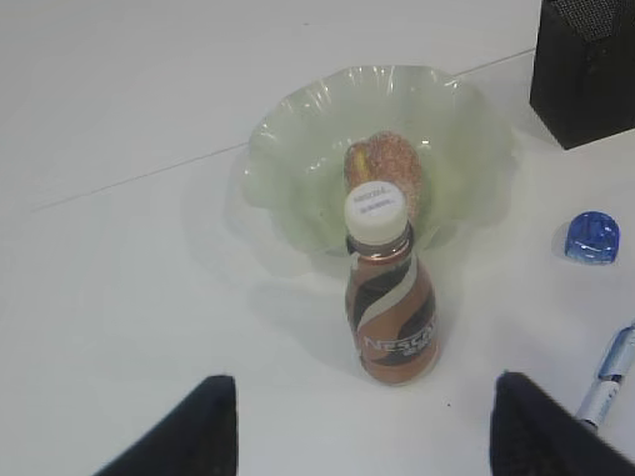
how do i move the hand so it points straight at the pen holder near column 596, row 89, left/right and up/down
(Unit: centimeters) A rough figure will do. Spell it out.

right nineteen centimetres, up two centimetres

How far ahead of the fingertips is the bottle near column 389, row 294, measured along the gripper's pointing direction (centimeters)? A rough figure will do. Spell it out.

twenty-one centimetres

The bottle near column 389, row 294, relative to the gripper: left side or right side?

right

